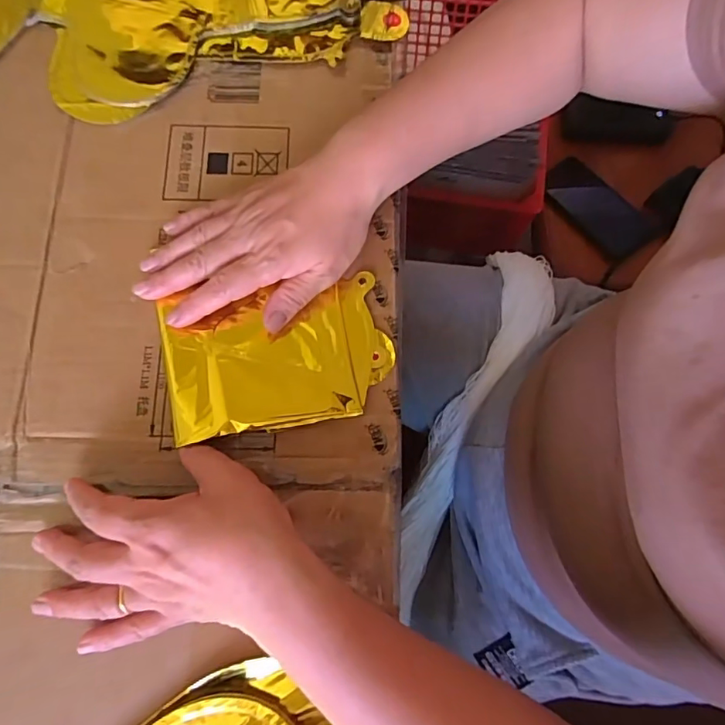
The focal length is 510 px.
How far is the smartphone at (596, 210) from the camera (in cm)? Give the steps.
Opposite edges: (555, 165), (641, 248)
True size across the view ~ 17.6 cm
Size in the image = sqrt((641 - 555)**2 + (248 - 165)**2) = 120 px
Depth = focal length * true size / size in the image = 510 * 17.6 / 120 = 74.8 cm
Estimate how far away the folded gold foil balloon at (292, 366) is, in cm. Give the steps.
Opposite edges: (165, 373), (394, 343)
True size across the view ~ 15.4 cm
Size in the image = sqrt((394 - 165)**2 + (373 - 343)**2) = 231 px
Depth = focal length * true size / size in the image = 510 * 15.4 / 231 = 34.0 cm
